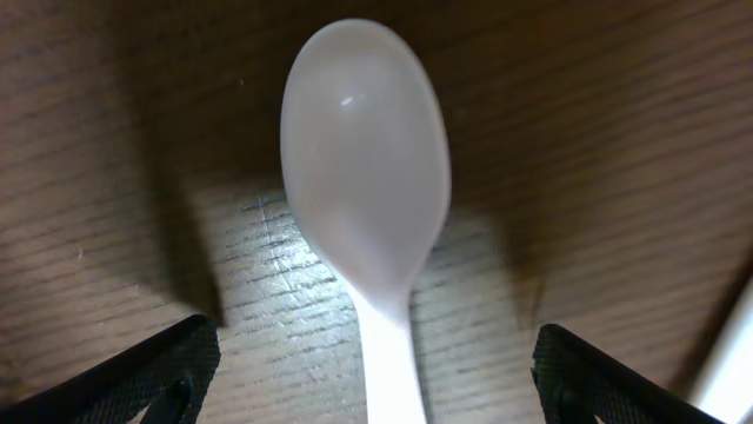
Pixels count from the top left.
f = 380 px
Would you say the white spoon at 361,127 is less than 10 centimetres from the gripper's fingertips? yes
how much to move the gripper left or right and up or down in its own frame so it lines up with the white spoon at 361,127 left 0.2 centimetres, up 5.4 centimetres
